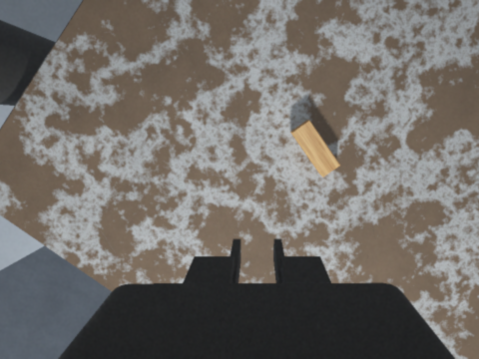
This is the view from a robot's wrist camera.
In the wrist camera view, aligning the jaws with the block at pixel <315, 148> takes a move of six centimetres to the right and two centimetres up.
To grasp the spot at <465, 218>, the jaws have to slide right.
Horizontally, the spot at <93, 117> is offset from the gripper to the left.
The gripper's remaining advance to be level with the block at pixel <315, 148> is twenty centimetres.
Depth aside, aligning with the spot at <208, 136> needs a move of five centimetres to the left and three centimetres up.
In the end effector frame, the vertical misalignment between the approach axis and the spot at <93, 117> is five centimetres up.
